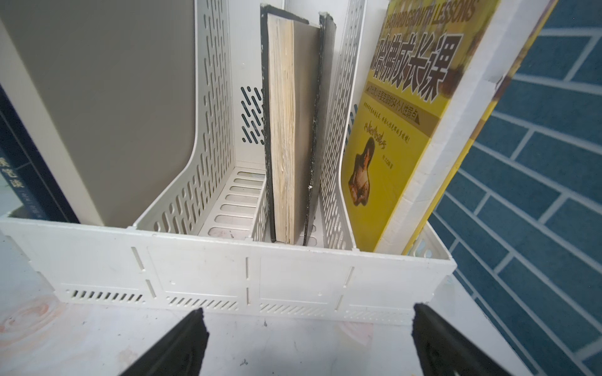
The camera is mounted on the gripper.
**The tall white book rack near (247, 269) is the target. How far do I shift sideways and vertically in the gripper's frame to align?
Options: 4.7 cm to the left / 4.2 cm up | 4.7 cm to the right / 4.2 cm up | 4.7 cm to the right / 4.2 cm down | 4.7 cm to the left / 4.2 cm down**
4.7 cm to the left / 4.2 cm down

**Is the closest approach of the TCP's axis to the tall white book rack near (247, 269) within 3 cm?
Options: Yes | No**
No

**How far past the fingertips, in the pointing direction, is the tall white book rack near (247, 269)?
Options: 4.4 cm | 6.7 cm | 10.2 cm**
6.7 cm

